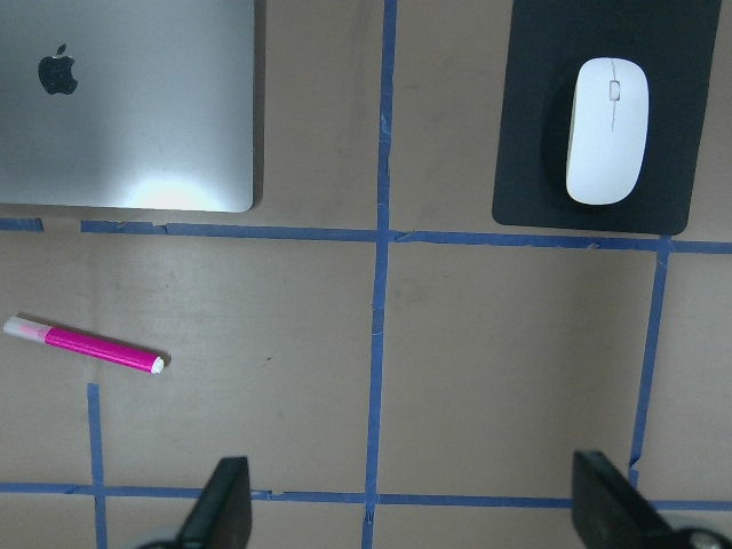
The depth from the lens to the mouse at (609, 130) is 409 mm.
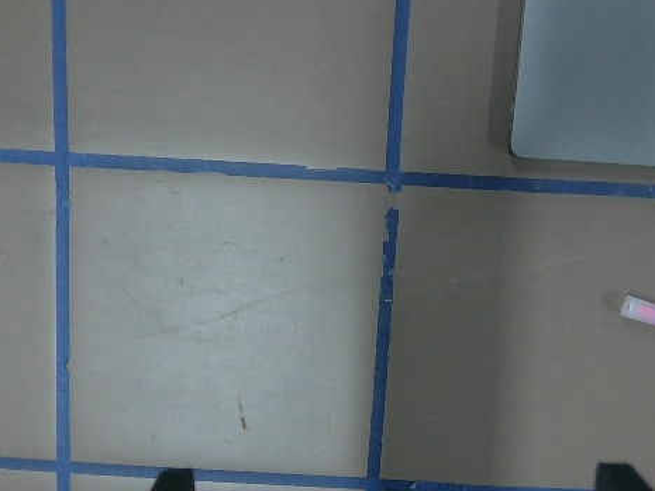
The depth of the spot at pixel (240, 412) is 502 mm.
